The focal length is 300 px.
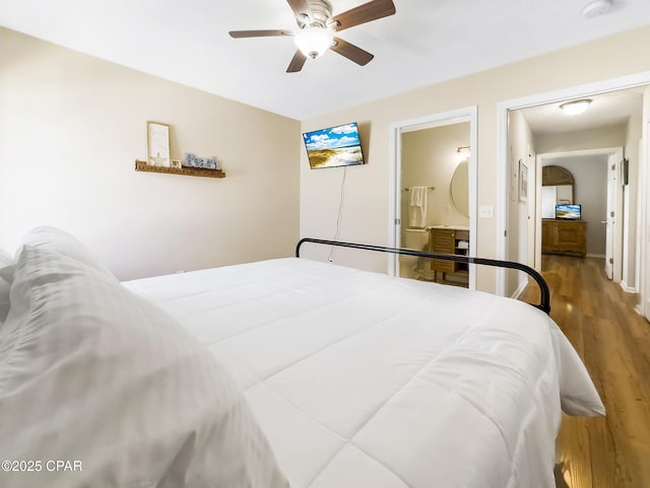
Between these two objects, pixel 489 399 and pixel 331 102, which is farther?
pixel 331 102

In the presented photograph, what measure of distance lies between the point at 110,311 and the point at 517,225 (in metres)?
3.93

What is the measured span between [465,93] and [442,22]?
36.0 inches

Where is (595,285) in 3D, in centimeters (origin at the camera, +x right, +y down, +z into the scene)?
(385, 59, 426)

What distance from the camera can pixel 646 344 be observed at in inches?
94.0

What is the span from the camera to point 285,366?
0.85m

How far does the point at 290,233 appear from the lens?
4.08 meters

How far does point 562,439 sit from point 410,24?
8.42 feet

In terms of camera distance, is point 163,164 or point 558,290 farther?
point 558,290

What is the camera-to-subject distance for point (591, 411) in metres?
1.21

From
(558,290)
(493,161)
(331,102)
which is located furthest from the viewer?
(558,290)

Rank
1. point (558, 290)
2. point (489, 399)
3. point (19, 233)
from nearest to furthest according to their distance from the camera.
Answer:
1. point (489, 399)
2. point (19, 233)
3. point (558, 290)

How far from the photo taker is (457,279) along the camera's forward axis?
14.6 feet

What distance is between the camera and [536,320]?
3.91ft

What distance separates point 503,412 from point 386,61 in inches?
104

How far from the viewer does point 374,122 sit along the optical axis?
338 cm

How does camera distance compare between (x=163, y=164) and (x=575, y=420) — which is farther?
(x=163, y=164)

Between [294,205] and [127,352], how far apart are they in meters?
3.76

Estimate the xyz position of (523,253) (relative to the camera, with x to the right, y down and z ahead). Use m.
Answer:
(2.65, 0.12, 4.00)

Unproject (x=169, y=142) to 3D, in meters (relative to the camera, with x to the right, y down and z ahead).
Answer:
(-1.48, -0.96, 2.84)

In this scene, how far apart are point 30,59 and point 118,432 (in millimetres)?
3060

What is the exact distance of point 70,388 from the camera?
32 centimetres

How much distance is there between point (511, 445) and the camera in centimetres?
66
